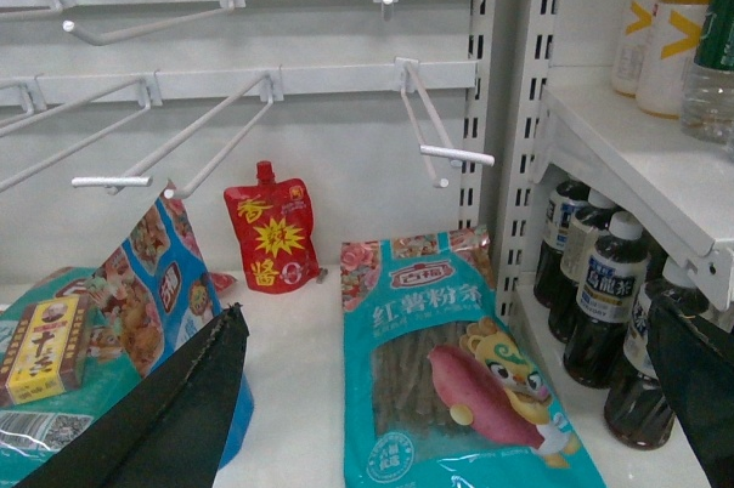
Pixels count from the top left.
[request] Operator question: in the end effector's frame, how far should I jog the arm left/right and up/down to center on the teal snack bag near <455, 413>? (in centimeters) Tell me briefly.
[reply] Go 4.0 centimetres right and 28.4 centimetres down.
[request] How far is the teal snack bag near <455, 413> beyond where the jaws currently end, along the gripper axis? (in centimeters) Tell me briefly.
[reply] Estimated 19.9 centimetres.
